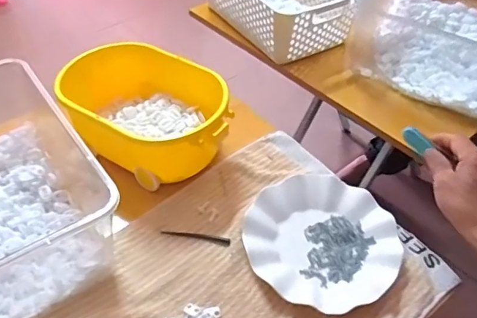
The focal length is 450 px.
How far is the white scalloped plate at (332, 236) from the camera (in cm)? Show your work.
Edge pixels: (243, 244), (401, 244)
True size parallel to the image plane ≈ 19.3 cm
Size in pixels = 401 − 243 = 158 px
Depth = focal length × true size ÷ size in pixels = 450 × 19.3 ÷ 158 = 55.0 cm
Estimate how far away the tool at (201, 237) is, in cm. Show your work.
Edge pixels: (162, 230), (230, 244)
True size parallel to the image plane ≈ 8.6 cm
Size in pixels = √((230 − 162)² + (244 − 230)²) = 69 px
Depth = focal length × true size ÷ size in pixels = 450 × 8.6 ÷ 69 = 56.1 cm
